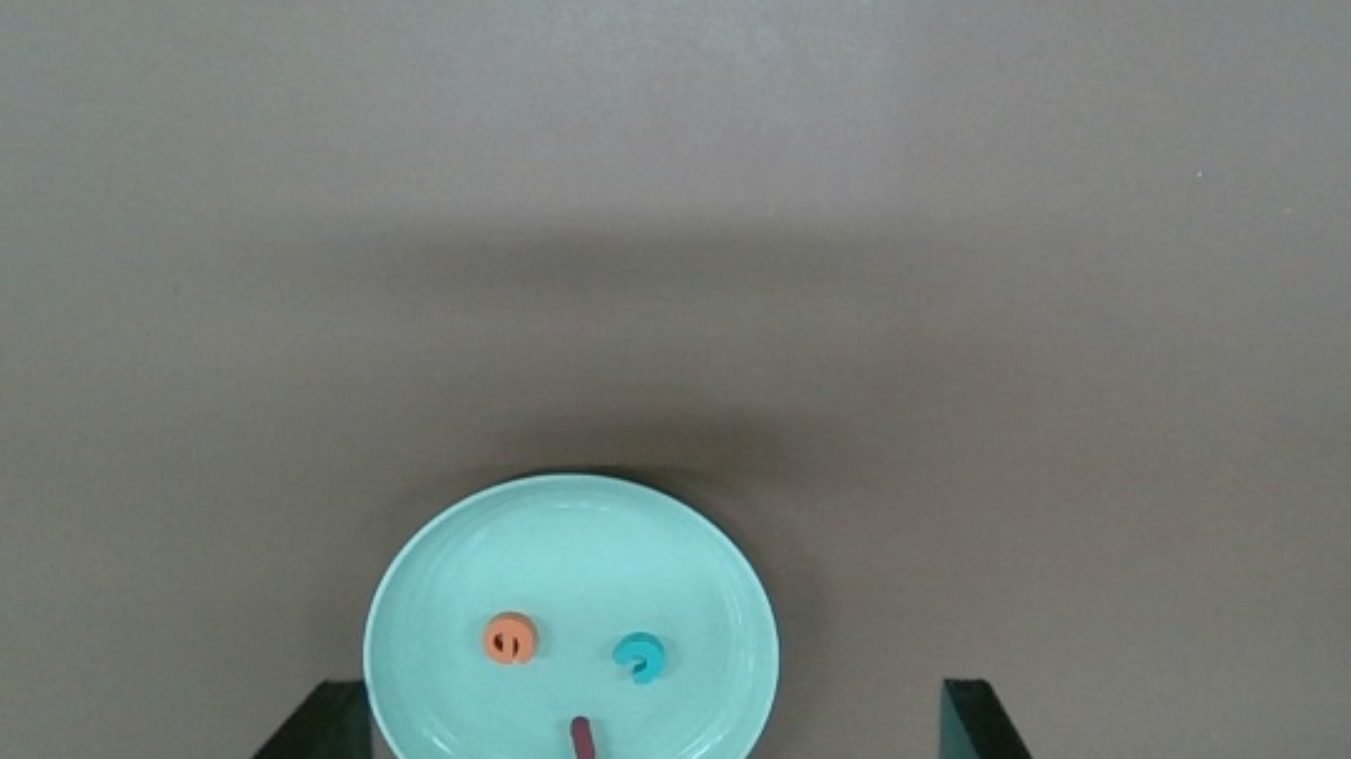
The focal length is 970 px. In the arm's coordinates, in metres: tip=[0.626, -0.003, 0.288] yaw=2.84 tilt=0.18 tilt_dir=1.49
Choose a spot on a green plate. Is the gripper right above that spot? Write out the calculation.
Green plate: pixel (451, 727)
Where the gripper would land: (670, 306)
Offset right in the picture ≈ -0.117 m
Offset up in the picture ≈ -0.209 m
Picture right, in the arm's axes = (cos(yaw), sin(yaw)) = (cos(2.84), sin(2.84)) = (-0.955, 0.297)
Picture up, in the arm's axes = (-sin(yaw), cos(yaw)) = (-0.297, -0.955)
Move = offset right × picture right + offset up × picture up = -0.117 × (-0.955, 0.297) + (-0.209) × (-0.297, -0.955) = (0.174, 0.165) m
New position = tip + move = (0.626, -0.003) + (0.174, 0.165) = (0.800, 0.162) m
Distance to move = √(0.174² + 0.165²) = 0.240 m
Lined up (within 0.02 m)? 0.240 ≥ 0.02, so no
